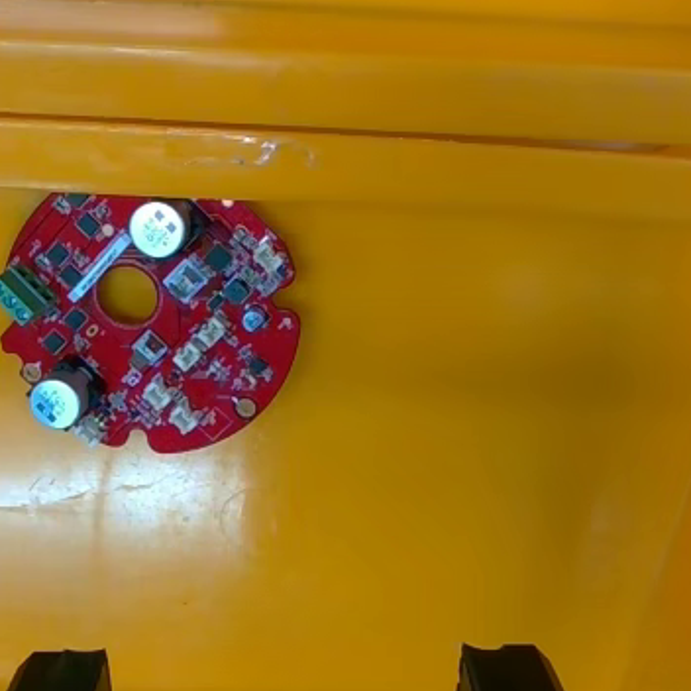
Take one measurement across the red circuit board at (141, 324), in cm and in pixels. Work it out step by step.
Physical size: about 8.1 cm
Endpoints: (35, 319), (299, 332)
Size in the image = sqrt((299 - 35)^2 + (332 - 319)^2) = 264 px
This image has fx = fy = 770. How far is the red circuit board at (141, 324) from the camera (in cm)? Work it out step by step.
Depth = focal length * physical size / size in the image = 770 * 8.1 / 264 = 23.6 cm
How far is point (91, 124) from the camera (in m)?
0.16
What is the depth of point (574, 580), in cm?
29.0
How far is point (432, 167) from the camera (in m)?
0.16
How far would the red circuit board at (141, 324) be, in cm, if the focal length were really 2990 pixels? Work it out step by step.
Depth = focal length * physical size / size in the image = 2990 * 8.1 / 264 = 91.7 cm
